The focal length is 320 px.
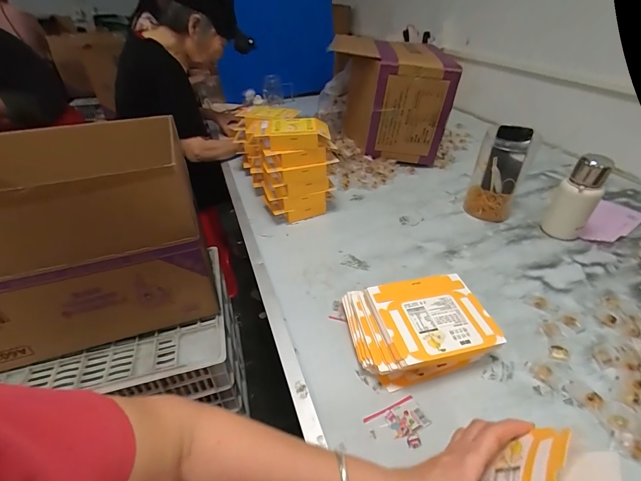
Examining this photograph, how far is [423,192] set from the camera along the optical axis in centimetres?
91.4

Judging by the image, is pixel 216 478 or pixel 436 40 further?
pixel 436 40

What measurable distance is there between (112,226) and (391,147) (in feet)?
2.51

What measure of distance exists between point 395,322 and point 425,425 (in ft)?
0.45

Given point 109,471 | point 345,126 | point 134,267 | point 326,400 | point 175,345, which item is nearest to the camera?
point 109,471

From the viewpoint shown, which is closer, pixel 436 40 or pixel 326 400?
pixel 326 400

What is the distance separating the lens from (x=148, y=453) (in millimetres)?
273

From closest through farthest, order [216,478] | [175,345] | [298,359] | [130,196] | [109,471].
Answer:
[109,471] < [216,478] < [298,359] < [130,196] < [175,345]

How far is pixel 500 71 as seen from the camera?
139.1 centimetres

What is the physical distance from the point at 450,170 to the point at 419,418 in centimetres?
79.7

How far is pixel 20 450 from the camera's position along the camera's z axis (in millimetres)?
176

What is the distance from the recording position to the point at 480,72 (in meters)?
1.42

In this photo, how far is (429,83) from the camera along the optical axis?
882mm

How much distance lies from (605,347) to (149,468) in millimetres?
637

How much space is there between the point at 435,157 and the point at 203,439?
38.83 inches

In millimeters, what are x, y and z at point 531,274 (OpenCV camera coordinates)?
(423, 68, 654)

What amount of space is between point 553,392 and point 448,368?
0.467 ft

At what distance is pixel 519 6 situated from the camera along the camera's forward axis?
4.480ft

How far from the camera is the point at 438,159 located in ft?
3.47

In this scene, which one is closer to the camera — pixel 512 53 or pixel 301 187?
pixel 301 187

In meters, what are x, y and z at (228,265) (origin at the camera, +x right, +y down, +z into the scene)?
(-0.407, 0.110, 1.422)

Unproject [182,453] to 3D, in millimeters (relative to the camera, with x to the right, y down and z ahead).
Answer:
(-124, 193, 292)

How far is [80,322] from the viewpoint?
0.71 meters
